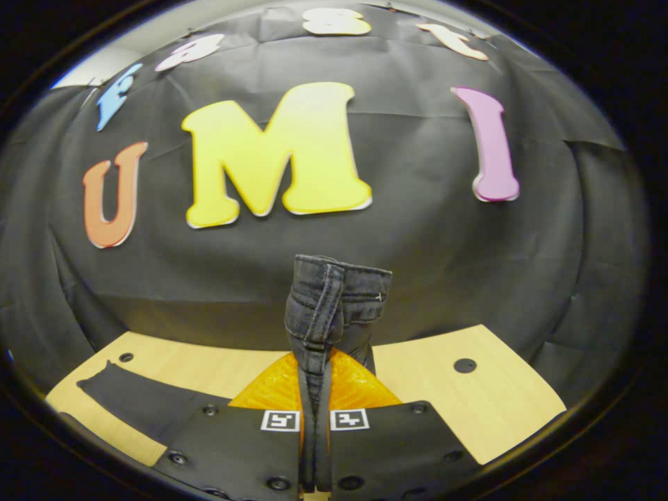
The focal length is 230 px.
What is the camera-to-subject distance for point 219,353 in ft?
1.48

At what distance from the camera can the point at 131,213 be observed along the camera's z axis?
1.095ft

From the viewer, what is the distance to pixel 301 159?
13.37 inches

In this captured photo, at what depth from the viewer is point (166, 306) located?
1.304 feet

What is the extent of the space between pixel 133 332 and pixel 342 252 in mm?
709

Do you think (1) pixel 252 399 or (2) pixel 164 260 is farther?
(2) pixel 164 260

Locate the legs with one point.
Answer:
(136, 408)

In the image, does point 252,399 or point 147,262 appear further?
point 147,262

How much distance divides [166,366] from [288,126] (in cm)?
66.6

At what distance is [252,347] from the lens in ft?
1.53

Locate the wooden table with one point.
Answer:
(493,411)

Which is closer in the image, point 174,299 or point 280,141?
point 280,141

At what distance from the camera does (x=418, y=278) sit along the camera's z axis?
404 mm

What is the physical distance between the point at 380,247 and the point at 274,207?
19.6cm

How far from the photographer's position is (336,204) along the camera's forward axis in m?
0.36

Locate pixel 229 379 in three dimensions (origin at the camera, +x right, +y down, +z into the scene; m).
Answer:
(-0.217, 0.314, 0.360)

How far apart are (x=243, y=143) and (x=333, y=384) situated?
40.8 cm

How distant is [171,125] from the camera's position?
30.3cm

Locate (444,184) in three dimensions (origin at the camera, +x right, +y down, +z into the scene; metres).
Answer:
(0.200, -0.134, 0.349)
